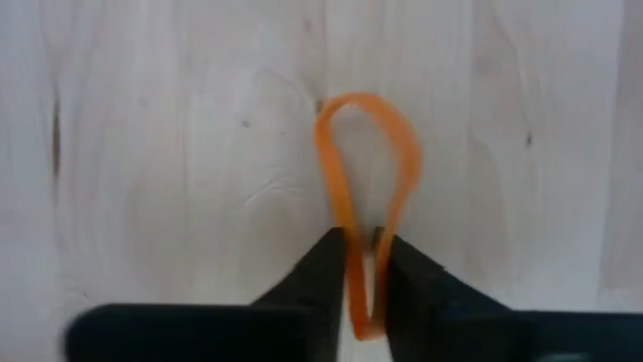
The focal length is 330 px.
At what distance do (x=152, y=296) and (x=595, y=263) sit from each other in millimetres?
123

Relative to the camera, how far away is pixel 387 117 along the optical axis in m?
0.081

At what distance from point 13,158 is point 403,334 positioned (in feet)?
0.371

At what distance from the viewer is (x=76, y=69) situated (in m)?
0.085

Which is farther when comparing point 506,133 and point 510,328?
point 506,133

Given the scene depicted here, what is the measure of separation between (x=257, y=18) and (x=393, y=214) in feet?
0.198

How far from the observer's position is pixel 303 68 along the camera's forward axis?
0.259 ft

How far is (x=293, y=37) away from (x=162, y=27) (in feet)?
0.114

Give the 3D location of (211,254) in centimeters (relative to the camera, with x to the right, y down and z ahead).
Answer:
(-3.2, 2.0, 9.2)

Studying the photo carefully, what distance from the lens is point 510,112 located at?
0.079 meters

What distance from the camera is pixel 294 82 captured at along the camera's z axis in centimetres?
8.0

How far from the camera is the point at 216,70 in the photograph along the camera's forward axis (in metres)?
0.084

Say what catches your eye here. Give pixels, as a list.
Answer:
- orange rubber band (367, 151)

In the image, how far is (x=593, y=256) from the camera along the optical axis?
8.5 cm

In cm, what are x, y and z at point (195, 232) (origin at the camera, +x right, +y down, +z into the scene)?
(-3.6, 1.4, 9.1)

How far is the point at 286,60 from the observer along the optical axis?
0.079m

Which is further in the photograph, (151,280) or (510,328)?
(151,280)
